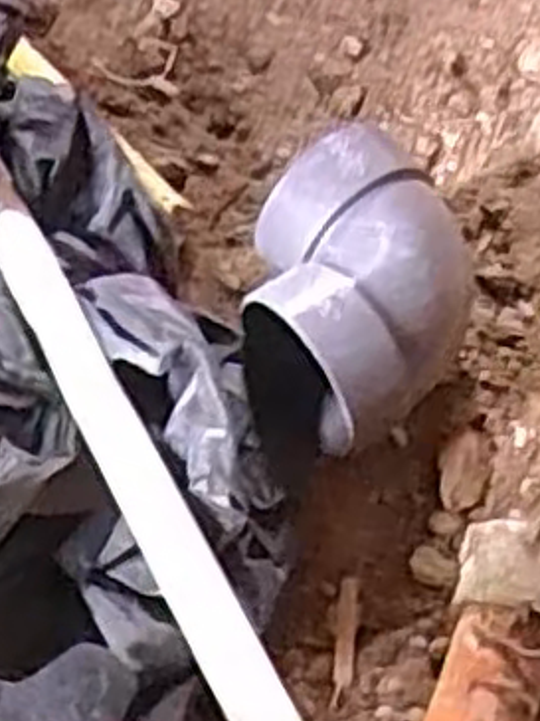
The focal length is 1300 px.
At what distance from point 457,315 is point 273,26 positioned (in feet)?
0.946

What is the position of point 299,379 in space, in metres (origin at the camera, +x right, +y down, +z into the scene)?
(0.015, 0.010, 0.671)

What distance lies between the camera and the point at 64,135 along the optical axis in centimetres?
69.5

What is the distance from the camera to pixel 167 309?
62.6 centimetres

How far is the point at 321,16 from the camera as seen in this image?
871mm

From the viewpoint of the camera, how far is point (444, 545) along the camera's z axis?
646 mm

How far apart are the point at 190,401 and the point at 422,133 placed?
0.300 metres

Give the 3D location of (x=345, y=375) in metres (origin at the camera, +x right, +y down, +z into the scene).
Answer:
(0.035, 0.007, 0.610)

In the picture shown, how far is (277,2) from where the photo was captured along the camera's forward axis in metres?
0.878

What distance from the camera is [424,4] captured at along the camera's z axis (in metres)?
0.869

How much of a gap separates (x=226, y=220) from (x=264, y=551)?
241 millimetres

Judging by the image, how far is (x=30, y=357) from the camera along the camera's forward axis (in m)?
0.635

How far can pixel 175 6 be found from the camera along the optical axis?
2.819 feet

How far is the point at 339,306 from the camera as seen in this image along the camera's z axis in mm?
618

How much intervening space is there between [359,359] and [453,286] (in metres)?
0.086

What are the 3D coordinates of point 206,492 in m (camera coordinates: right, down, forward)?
(-0.028, 0.059, 0.578)
